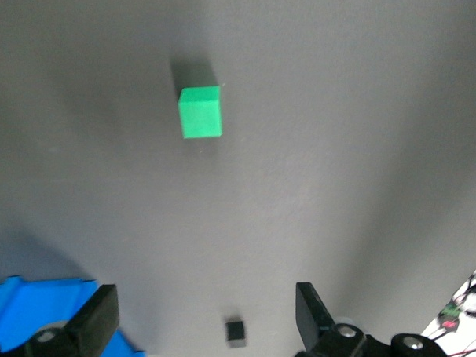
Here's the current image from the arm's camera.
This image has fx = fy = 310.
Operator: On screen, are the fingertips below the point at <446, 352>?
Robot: No.
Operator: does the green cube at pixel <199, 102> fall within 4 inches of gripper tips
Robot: No.
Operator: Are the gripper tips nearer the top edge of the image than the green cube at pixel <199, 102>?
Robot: No.
